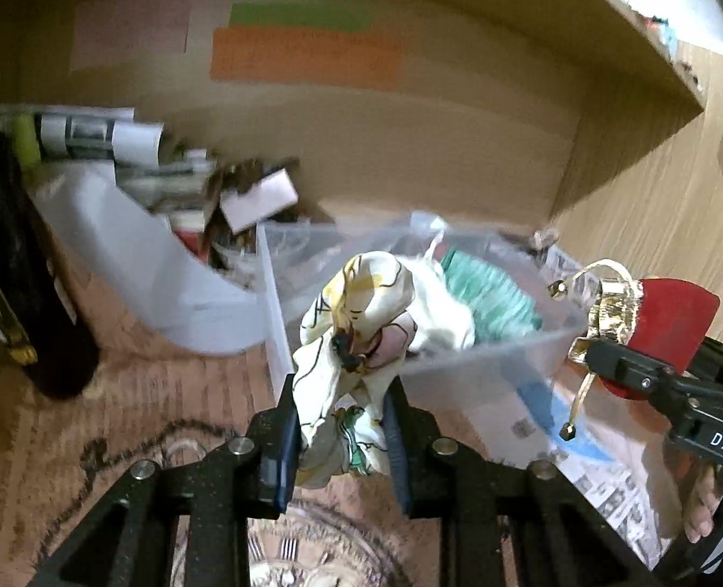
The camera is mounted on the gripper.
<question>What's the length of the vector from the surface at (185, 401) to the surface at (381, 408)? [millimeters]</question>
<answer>166</answer>
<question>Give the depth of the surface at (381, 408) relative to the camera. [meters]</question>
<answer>0.105</answer>
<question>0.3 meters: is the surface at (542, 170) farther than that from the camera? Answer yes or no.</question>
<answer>Yes.</answer>
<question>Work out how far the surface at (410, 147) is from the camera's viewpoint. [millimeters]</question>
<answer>377</answer>
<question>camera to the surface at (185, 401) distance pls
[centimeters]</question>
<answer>20.1</answer>
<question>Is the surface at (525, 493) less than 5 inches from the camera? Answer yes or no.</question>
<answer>Yes.</answer>
